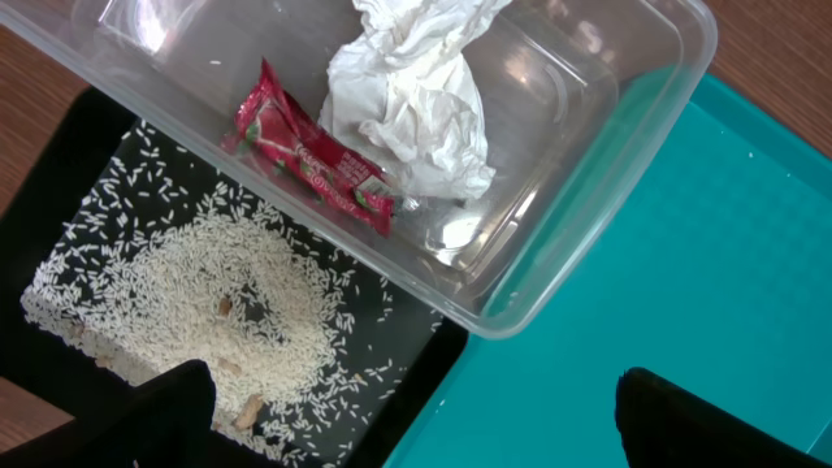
pointing at the red sauce packet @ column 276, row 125: required horizontal and vertical move
I need it in cm.
Answer: Shift it 8.4 cm left and 2.0 cm up.
How far is the red sauce packet beyond where the jaws currently end, along the gripper axis, in cm?
Answer: 18.3 cm from the fingertips.
